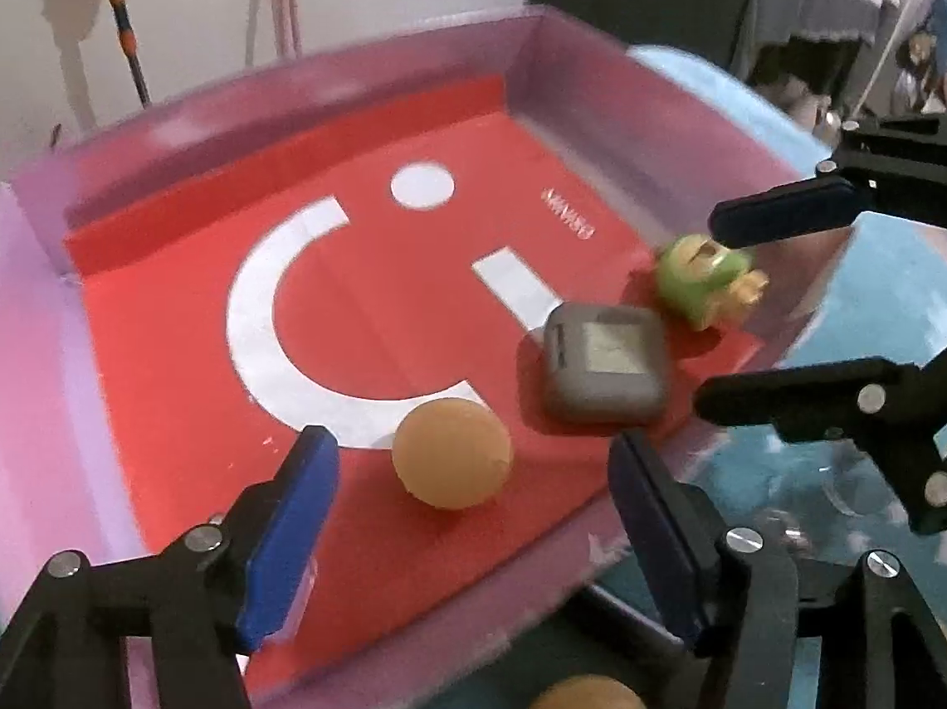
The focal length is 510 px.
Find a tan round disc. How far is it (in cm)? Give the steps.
Position in the image: (449, 451)
Edges: (392, 454), (512, 454)
Size in the image = 512 - 392 = 120 px
True size: about 3.8 cm
Depth = focal length * true size / size in the image = 510 * 3.8 / 120 = 16.1 cm
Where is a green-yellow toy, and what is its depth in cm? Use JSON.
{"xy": [707, 283], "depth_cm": 19.3}
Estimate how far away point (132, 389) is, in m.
0.17
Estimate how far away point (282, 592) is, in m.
0.08
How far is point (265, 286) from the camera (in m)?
0.21
